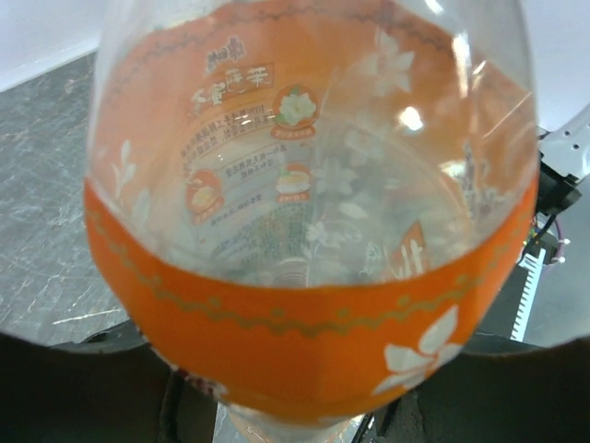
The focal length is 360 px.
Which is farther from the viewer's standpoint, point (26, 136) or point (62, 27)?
point (62, 27)

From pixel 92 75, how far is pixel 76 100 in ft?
0.221

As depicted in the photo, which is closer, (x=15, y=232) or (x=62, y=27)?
(x=15, y=232)

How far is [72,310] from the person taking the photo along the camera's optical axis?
1.316 feet

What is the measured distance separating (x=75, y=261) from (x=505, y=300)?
564mm

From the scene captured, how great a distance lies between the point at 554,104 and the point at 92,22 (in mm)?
895

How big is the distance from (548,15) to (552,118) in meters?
0.206

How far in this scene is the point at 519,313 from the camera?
1.612 ft

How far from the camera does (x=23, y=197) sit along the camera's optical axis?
0.467m

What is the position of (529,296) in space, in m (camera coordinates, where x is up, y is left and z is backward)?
(-0.105, -0.326, -0.509)

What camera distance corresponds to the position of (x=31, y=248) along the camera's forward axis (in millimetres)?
432

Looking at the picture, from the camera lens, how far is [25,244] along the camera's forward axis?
434 millimetres

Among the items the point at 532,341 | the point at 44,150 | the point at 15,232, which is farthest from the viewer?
the point at 44,150

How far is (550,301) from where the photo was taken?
51.3cm

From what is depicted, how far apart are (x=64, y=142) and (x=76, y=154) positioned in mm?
33

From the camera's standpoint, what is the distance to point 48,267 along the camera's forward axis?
1.390 feet

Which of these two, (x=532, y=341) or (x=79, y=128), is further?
(x=79, y=128)

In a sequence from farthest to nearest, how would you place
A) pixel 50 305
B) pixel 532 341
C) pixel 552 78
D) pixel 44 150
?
1. pixel 552 78
2. pixel 44 150
3. pixel 532 341
4. pixel 50 305

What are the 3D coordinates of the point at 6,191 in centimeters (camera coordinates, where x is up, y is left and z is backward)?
(4.2, 38.5, -46.9)

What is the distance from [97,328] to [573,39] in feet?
2.754

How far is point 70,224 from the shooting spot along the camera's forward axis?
457mm

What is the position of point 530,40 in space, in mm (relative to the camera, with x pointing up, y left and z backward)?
(332, -418, -649)

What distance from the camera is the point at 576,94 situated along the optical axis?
67.0cm
